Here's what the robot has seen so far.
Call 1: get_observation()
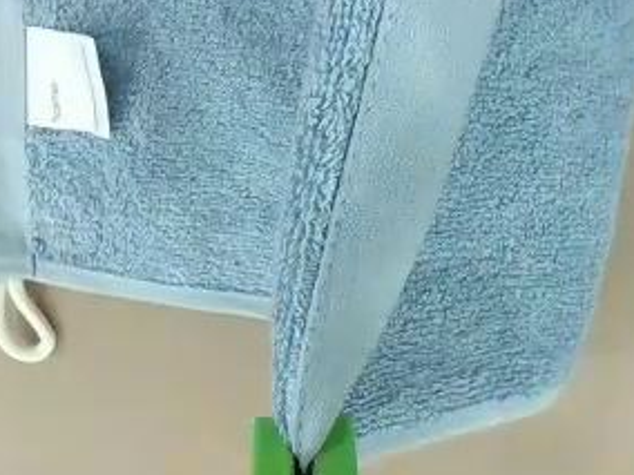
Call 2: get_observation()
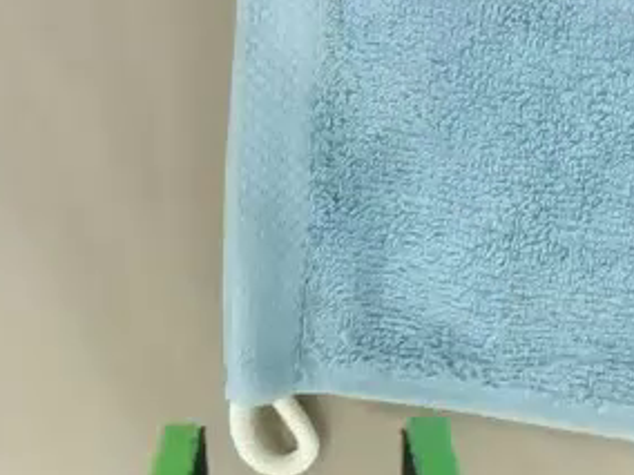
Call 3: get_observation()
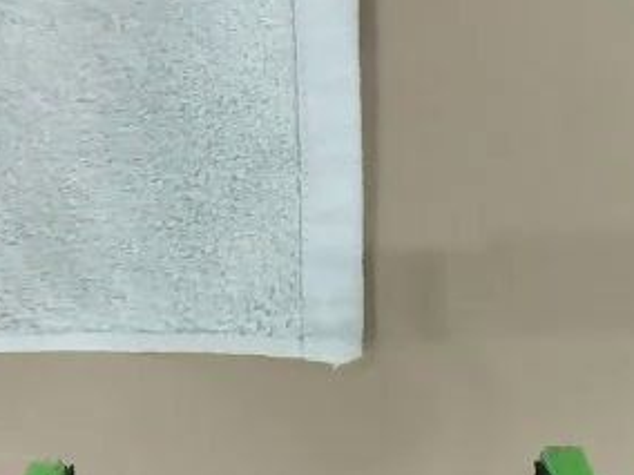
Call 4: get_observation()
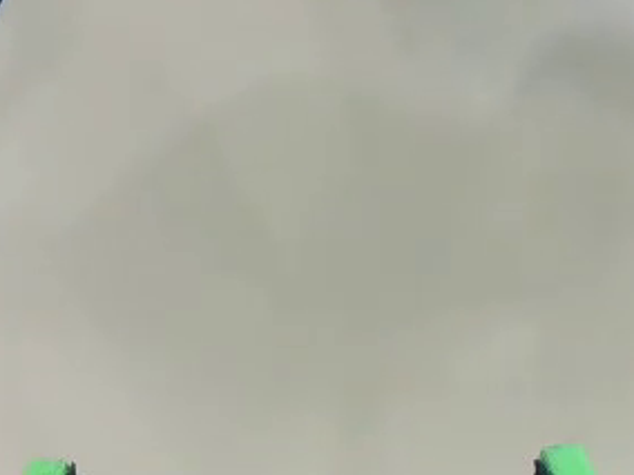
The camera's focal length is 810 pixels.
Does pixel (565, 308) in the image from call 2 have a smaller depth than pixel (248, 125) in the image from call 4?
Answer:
yes
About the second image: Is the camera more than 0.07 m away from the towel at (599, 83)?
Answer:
yes
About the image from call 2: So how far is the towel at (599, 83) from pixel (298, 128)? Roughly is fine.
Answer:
0.06 m
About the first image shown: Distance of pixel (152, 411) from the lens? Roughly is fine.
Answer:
0.27 m
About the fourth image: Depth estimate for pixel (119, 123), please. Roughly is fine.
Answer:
0.53 m
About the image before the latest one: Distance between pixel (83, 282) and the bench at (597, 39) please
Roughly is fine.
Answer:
0.16 m
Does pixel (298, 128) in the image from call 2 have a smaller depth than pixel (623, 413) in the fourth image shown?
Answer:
yes
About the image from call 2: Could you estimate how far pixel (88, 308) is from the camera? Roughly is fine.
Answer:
0.20 m
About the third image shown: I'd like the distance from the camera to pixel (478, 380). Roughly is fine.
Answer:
0.23 m
